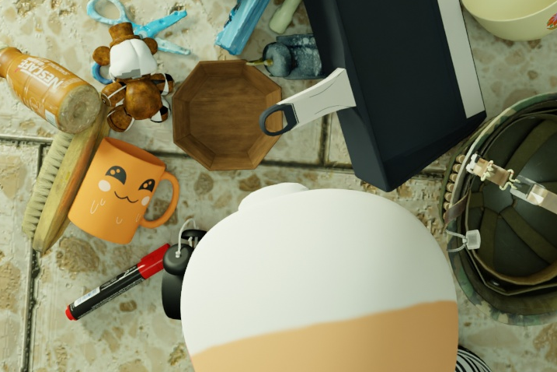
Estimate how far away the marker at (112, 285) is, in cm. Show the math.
Opposite edges: (65, 314), (169, 247)
Real size parallel to the image plane: about 14.4 cm
Apparent size = sqrt((169 - 65)^2 + (314 - 247)^2) = 124 px
Focal length: about 710 px
Distance = focal length * real size / apparent size = 710 * 14.4 / 124 = 82.5 cm
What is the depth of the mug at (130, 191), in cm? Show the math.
Opposite edges: (148, 152), (106, 241)
Real size parallel to the image plane: about 11.1 cm
Apparent size = sqrt((148 - 106)^2 + (241 - 152)^2) = 98 px
Distance = focal length * real size / apparent size = 710 * 11.1 / 98 = 80.4 cm
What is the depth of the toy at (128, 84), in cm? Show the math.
Opposite edges: (122, 22), (145, 119)
Real size parallel to the image plane: about 11.2 cm
Apparent size = sqrt((145 - 122)^2 + (119 - 22)^2) = 100 px
Distance = focal length * real size / apparent size = 710 * 11.2 / 100 = 79.5 cm
